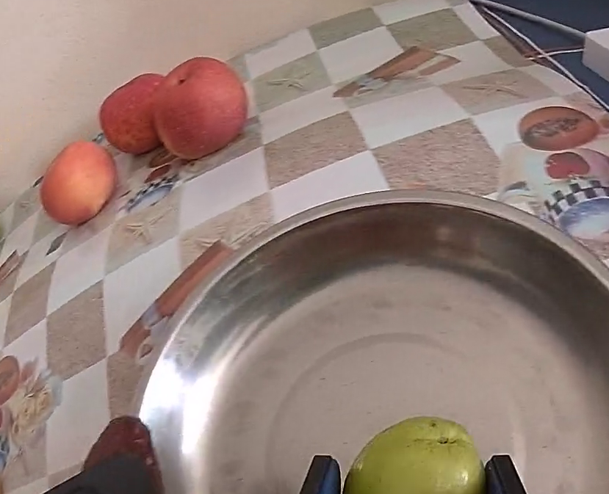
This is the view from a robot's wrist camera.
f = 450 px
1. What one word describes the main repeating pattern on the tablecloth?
Checkered
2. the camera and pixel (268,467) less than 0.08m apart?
No
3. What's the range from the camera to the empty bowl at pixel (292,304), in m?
0.230
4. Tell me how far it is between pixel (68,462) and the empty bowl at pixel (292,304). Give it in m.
0.176
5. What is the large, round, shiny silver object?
It is a metal bowl or pan.
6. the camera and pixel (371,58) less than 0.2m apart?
No
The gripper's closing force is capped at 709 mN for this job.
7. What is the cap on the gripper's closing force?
709 mN
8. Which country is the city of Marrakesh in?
Marrakesh is in Morocco.
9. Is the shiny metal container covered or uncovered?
Uncovered, with no lid
